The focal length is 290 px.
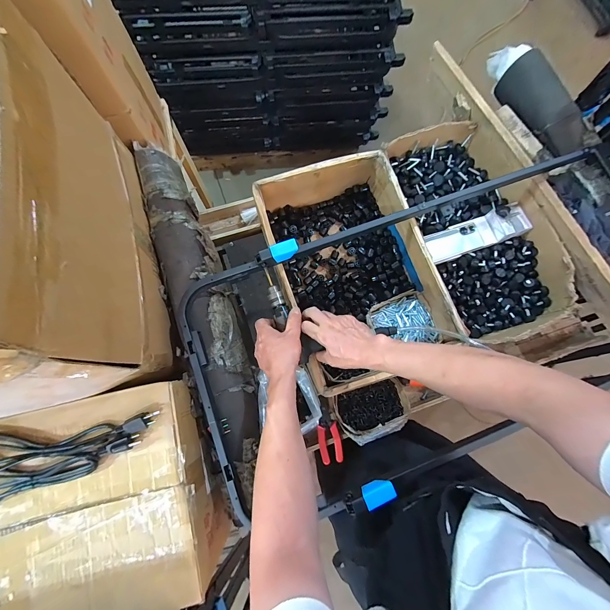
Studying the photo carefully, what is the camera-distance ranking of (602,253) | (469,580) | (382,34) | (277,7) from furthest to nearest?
(382,34)
(277,7)
(602,253)
(469,580)

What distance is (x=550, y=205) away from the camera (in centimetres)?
73.1

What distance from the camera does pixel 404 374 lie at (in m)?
0.474

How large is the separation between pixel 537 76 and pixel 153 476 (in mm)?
1311

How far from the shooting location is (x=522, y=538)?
0.871ft

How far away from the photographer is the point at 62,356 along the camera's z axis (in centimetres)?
33.7

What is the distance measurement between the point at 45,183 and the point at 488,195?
98.8 centimetres

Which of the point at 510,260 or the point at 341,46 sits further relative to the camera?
the point at 341,46

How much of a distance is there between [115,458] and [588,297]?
1.133m

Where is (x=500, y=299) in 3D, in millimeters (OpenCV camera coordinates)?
(538, -16, 802)

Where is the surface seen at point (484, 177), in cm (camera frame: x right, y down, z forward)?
(52.8, -37.5, 85.7)

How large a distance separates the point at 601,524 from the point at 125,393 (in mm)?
623

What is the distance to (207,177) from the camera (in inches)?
66.10

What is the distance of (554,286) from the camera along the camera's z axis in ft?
2.467

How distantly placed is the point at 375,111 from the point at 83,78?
120.3 cm

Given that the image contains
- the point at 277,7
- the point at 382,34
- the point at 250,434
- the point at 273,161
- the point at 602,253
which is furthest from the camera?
the point at 273,161

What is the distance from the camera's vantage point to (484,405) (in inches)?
15.80

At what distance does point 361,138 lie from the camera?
1506mm

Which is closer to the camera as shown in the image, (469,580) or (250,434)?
(469,580)

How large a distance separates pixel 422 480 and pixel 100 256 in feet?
2.363

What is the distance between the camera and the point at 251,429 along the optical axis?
0.585 m

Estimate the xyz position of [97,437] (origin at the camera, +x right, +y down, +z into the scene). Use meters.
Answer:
(-0.349, 0.223, 0.491)

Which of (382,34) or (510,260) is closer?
(510,260)
